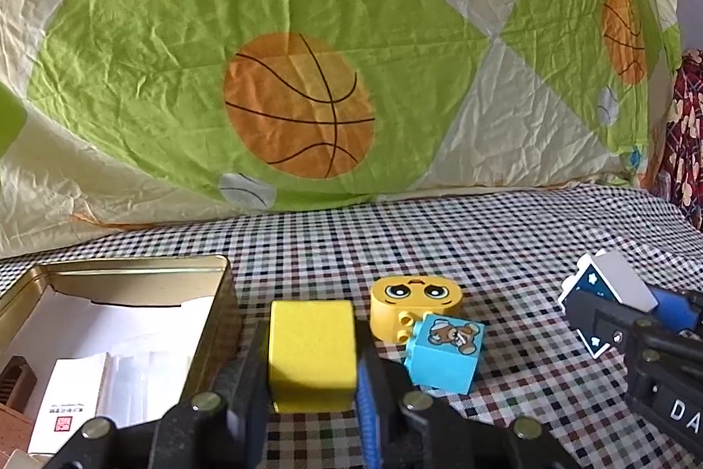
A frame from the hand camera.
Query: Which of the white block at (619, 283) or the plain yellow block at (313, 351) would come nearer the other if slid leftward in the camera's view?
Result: The white block
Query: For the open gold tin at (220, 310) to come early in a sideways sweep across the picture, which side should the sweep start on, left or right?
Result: Left
